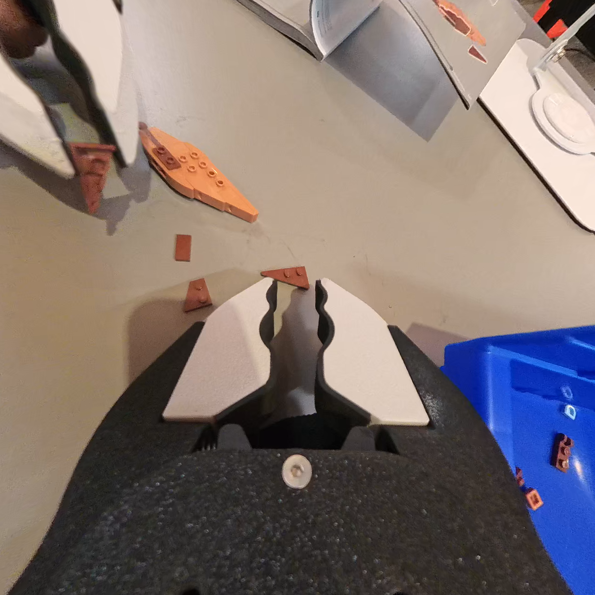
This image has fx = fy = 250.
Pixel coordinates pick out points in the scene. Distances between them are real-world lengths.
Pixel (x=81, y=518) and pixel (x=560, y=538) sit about 245 millimetres from each other.
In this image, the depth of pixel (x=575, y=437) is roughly 170 millimetres.
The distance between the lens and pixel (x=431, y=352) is 167 millimetres.
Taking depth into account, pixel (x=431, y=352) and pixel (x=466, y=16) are 252 millimetres apart.
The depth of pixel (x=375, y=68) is 231 millimetres.
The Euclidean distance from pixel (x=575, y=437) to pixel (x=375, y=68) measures 334 millimetres.
